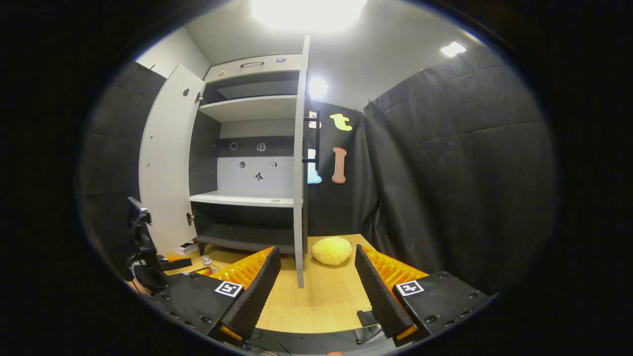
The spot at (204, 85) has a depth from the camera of 0.485 m.
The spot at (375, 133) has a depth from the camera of 1.298 m.
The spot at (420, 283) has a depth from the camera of 0.061 m.
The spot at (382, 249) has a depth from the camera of 1.110 m.
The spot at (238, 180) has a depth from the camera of 0.812 m.
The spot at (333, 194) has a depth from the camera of 1.234 m.
